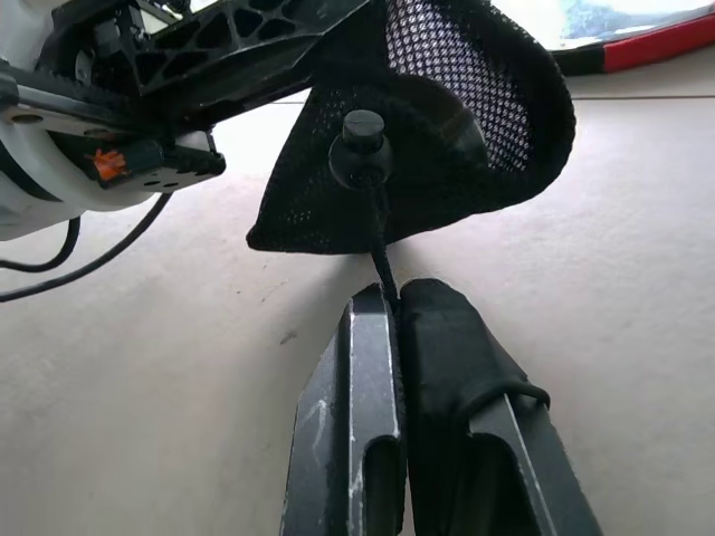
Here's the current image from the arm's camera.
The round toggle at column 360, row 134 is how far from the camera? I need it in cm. 10.3
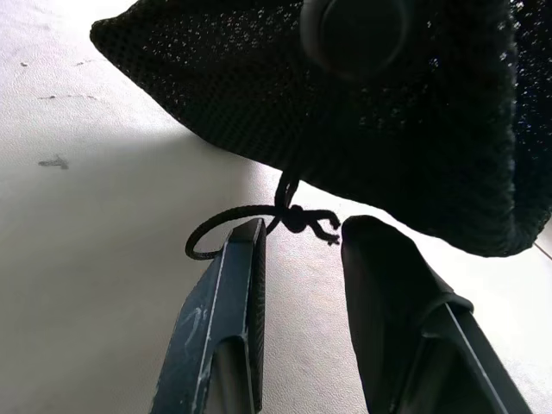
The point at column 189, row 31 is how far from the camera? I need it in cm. 10.0
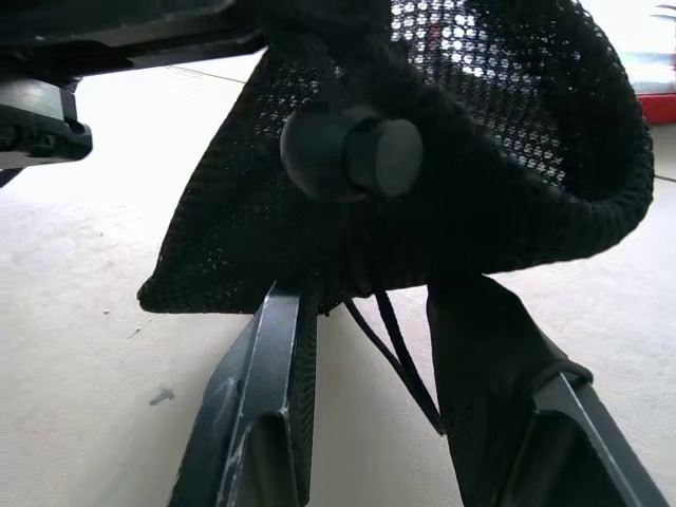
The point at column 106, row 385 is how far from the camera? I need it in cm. 14.0
